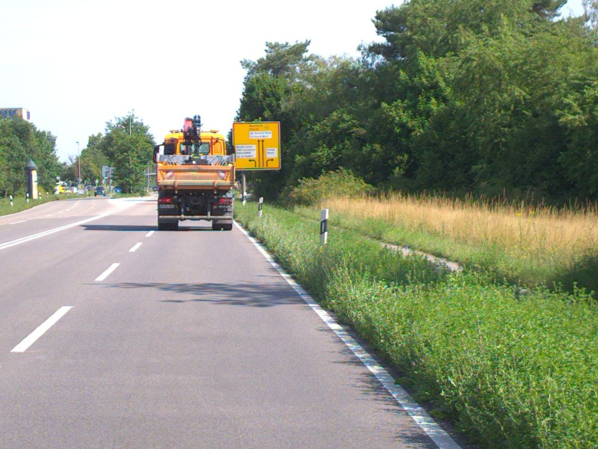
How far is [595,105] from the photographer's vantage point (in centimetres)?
7885

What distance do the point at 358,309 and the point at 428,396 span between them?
7.27 m

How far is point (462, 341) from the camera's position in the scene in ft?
42.0

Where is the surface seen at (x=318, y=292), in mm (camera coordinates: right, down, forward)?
(275, 950, 24962)

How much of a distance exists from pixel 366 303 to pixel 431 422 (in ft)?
22.4

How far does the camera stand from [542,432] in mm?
8937

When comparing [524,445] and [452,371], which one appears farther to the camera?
[452,371]

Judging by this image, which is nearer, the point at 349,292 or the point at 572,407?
the point at 572,407

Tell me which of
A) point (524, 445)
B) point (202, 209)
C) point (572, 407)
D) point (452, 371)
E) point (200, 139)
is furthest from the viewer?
point (200, 139)

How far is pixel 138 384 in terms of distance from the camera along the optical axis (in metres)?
13.5

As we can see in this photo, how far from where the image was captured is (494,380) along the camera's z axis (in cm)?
1049

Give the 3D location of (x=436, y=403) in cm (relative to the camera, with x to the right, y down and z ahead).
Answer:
(94, 121, 1220)

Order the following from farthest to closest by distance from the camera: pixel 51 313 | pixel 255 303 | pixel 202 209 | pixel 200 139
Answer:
1. pixel 200 139
2. pixel 202 209
3. pixel 255 303
4. pixel 51 313

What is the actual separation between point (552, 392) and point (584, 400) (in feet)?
1.61

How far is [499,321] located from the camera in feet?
42.9

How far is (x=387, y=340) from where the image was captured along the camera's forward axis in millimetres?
16409

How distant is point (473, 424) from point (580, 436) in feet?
9.47

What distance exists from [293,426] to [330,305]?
1090 cm

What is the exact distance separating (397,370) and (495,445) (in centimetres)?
450

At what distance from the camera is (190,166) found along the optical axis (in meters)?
56.7

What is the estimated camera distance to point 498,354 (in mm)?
11162

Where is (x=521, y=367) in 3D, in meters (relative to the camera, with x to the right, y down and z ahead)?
(1.23, 0.78, 9.89)

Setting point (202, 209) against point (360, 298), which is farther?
point (202, 209)
